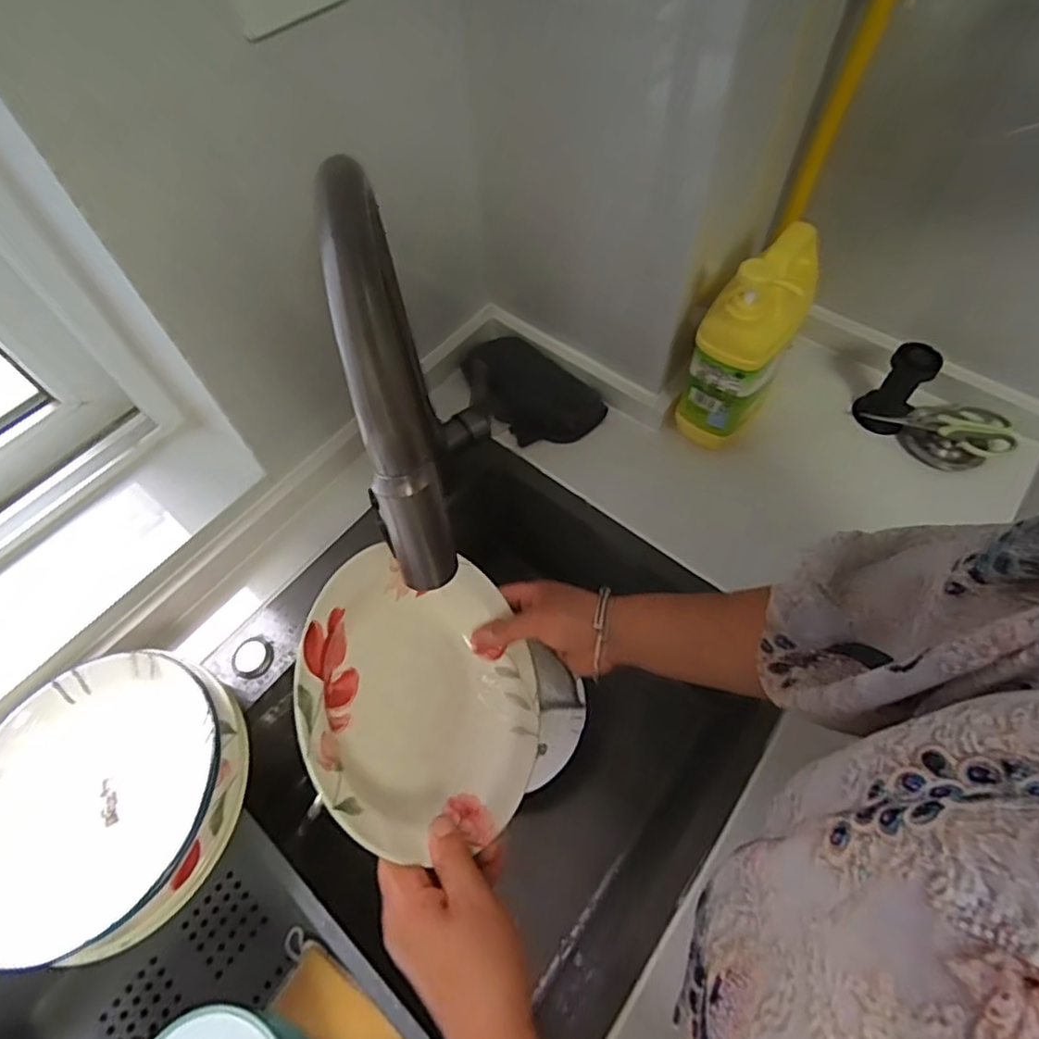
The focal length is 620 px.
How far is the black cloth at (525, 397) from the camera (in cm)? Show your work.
Edge pixels: (468, 351), (585, 436)
Real size ≈ 17.5 cm
Apparent size = √((585 - 468)² + (436 - 351)²) = 145 px
Depth = focal length × real size / apparent size = 620 × 17.5 / 145 = 74.8 cm
